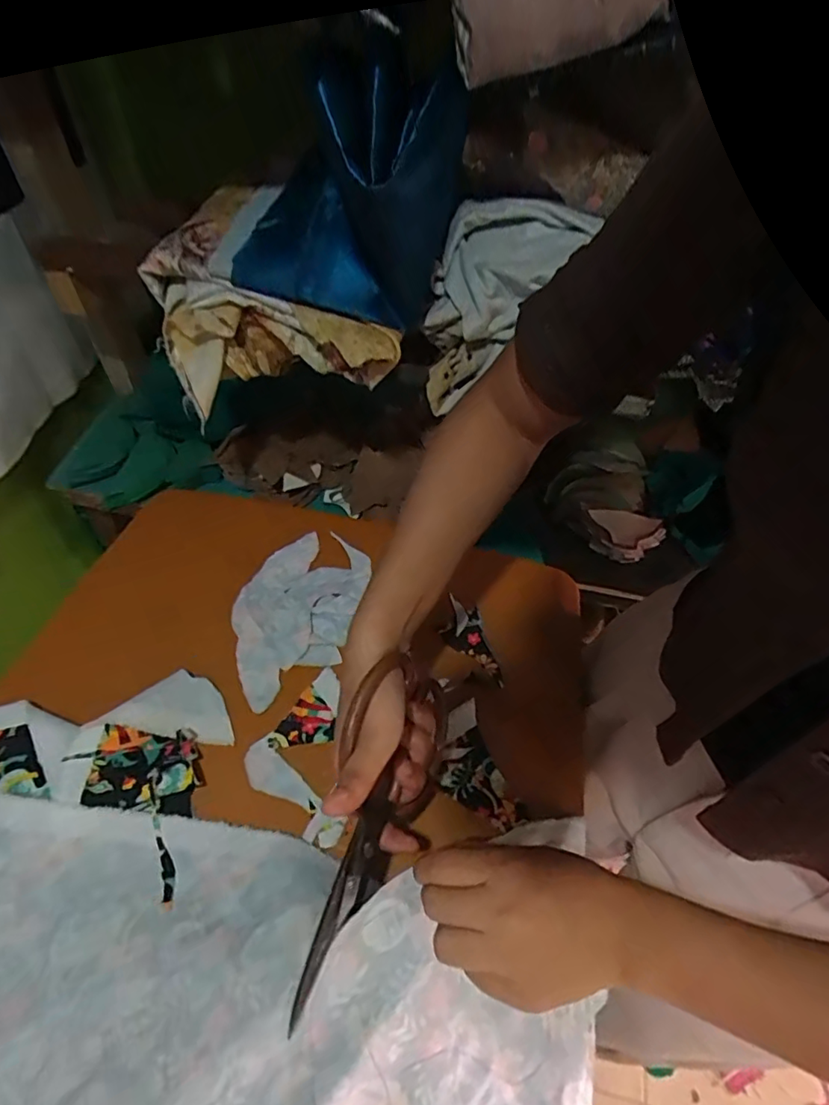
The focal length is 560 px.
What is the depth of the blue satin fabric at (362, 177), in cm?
48.9
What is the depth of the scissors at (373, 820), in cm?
34.4
